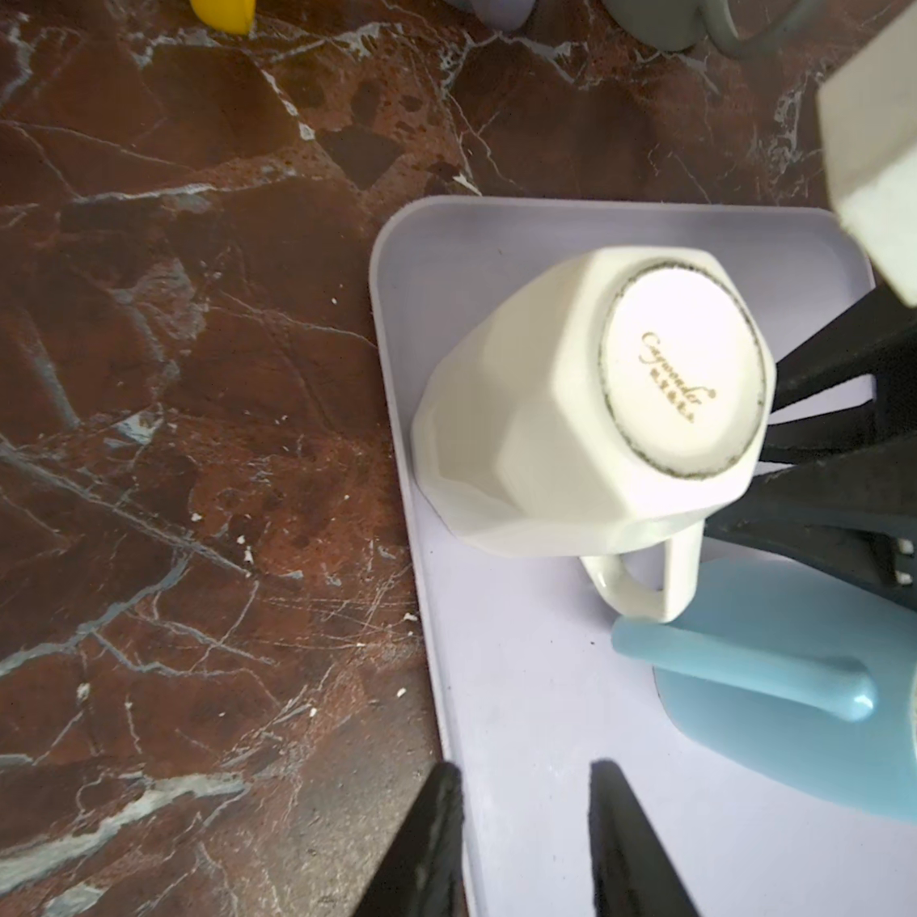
Query: The blue mug at pixel 871,702 sideways from the fingers: how far?
Result: Right 10.0 cm
Query: how far forward along the tool axis is the blue mug at pixel 871,702 relative to the finger tips
Result: 5.0 cm
Query: The gripper needs to line up with the cream mug at pixel 590,416; what side-to-side move does that take?
Result: Right 1.5 cm
Query: how far the lilac tray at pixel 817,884 from gripper fingers
Result: 25.7 cm
Query: Gripper frame: the cream mug at pixel 590,416's up/down offset from the tool axis?
Result: Up 4.7 cm
